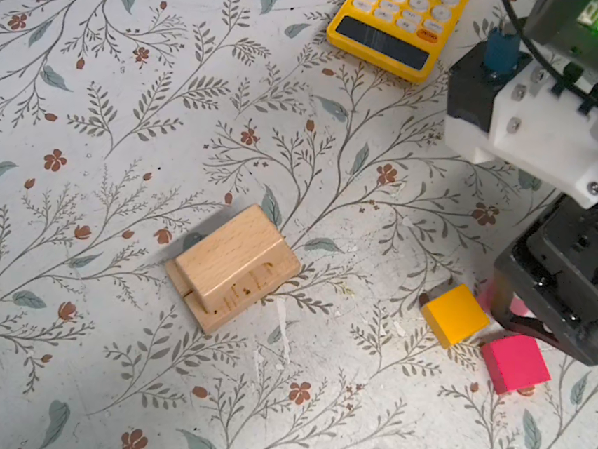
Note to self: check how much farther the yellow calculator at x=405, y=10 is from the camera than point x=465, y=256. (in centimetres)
7.4 centimeters.

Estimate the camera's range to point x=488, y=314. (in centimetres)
31.2 centimeters.

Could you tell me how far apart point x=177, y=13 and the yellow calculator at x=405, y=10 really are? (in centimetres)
18.7 centimeters.

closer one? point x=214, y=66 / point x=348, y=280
Point x=348, y=280.

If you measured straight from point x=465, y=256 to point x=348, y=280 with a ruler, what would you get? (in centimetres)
8.5 centimeters.

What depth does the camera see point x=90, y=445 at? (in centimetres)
26.8 centimeters.

